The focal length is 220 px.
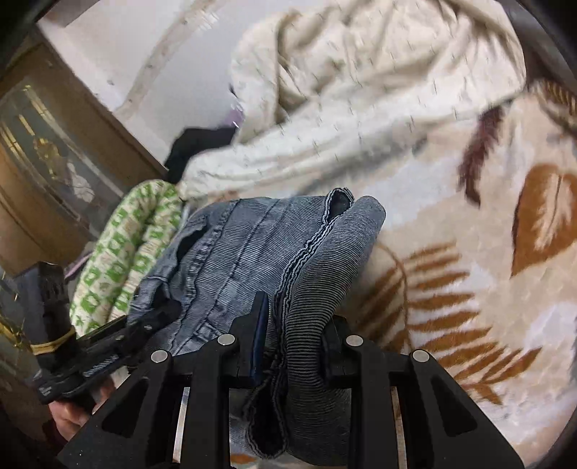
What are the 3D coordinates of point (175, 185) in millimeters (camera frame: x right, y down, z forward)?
(-278, -137, 490)

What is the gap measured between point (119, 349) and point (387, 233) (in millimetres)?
241

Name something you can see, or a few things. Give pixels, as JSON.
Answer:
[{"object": "pants", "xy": [252, 253]}]

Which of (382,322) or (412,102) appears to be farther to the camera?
(412,102)

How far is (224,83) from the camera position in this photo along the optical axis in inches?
25.97

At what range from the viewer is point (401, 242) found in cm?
17.6

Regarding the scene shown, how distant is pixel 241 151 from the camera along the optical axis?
1.351ft

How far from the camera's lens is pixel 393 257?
0.173 m

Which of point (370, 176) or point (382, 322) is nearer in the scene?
point (382, 322)

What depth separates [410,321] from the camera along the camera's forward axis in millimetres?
133

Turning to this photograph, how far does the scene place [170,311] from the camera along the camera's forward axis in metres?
0.156

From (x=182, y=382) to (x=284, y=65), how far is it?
471mm

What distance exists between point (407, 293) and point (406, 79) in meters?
0.329

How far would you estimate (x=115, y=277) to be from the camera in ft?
1.120

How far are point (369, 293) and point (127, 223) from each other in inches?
18.04

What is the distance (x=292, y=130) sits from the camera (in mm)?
367

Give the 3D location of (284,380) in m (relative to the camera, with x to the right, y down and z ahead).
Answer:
(-0.001, 0.061, 0.083)

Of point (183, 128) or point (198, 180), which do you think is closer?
point (198, 180)
